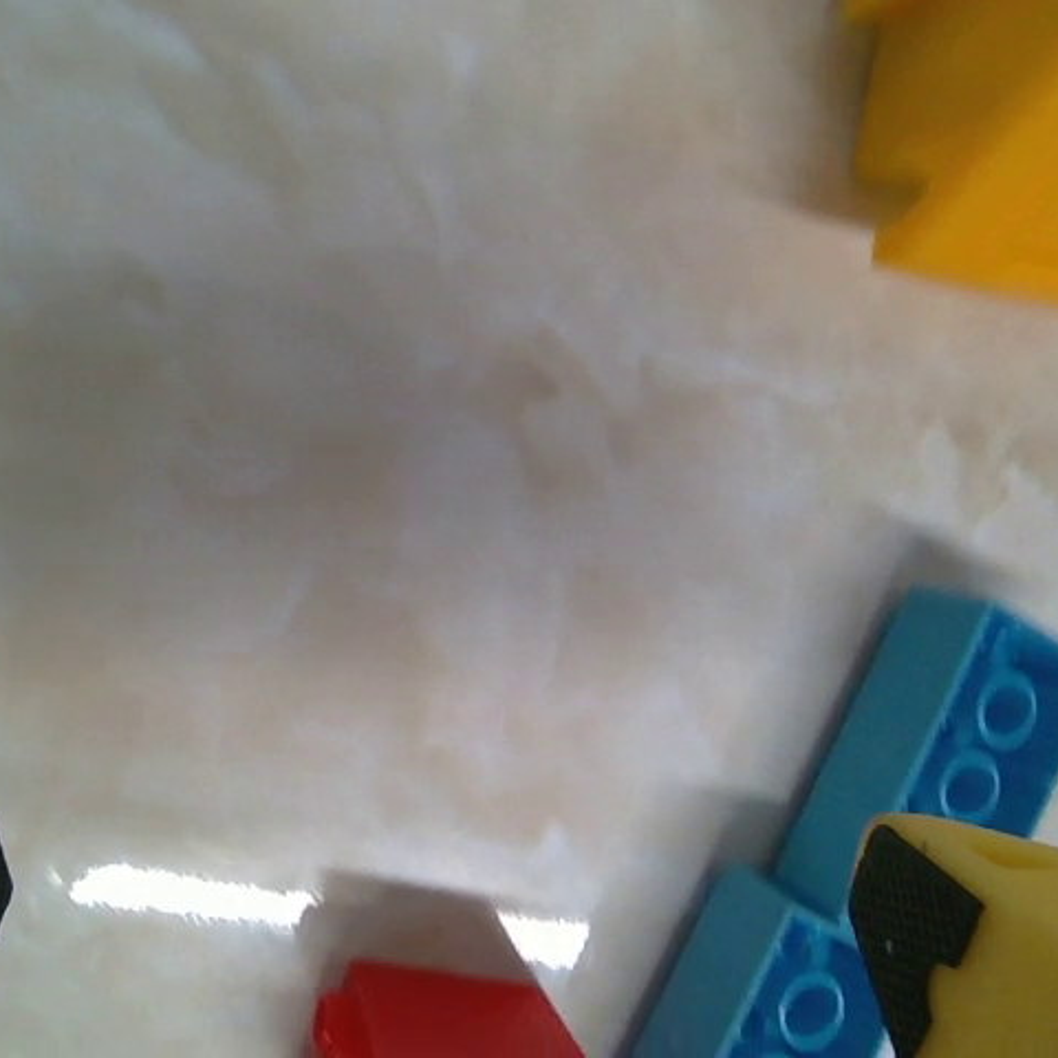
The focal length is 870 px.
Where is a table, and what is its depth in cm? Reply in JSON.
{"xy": [278, 441], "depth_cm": 14.5}
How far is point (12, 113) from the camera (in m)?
0.133
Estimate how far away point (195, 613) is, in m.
0.144
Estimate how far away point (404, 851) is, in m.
0.155
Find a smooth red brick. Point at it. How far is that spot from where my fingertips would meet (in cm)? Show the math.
Where the fingertips would meet: at (424, 852), depth ≈ 9.4 cm
Smooth red brick: at (444, 1019), depth ≈ 14.4 cm
Forward = object depth - fingertip depth = 14.4 - 9.4 = 5.0 cm
Right of the fingertips ≈ 0.4 cm
Down from the fingertips ≈ 4.6 cm
Distance = sqrt(forward^2 + right^2 + down^2) = sqrt(5.0^2 + 0.4^2 + 4.6^2) = 6.8 cm
